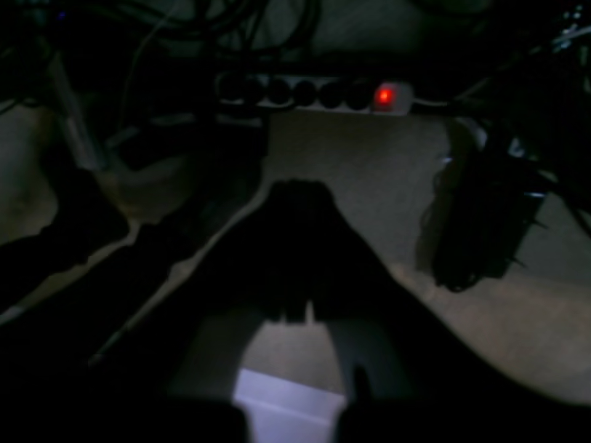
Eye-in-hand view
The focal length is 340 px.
Operator: What's the camera's distance to the power strip located at (315, 94)? [cm] Round it. Just the number.
Robot: 53
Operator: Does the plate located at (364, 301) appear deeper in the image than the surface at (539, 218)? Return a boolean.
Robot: Plate not visible.
